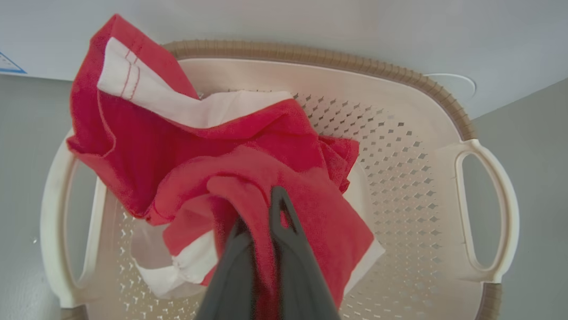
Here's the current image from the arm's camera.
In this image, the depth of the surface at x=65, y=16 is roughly 187 mm.
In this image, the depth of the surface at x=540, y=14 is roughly 199 mm.
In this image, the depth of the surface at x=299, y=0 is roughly 185 mm.
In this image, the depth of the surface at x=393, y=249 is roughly 235 mm.
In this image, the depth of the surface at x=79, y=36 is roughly 208 mm.
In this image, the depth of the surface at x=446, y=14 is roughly 199 mm.
